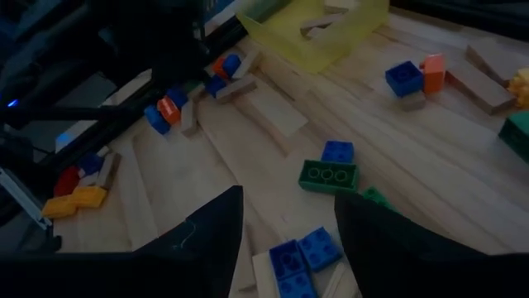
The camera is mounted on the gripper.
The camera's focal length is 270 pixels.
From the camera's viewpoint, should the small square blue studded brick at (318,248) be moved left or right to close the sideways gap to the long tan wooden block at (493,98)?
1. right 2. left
1.

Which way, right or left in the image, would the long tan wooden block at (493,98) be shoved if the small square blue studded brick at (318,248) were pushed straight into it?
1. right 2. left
1.

